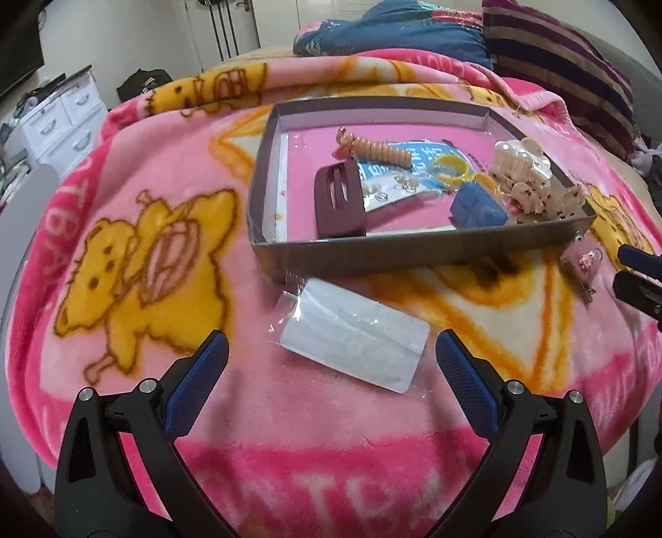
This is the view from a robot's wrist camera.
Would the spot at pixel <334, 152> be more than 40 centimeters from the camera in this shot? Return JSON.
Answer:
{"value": false}
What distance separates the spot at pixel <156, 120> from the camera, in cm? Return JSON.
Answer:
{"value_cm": 26.6}
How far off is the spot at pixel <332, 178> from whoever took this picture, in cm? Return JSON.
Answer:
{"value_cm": 18.8}
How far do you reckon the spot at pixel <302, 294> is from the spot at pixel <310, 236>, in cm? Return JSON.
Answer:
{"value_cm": 5.8}
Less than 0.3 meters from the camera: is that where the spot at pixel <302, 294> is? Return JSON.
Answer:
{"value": true}
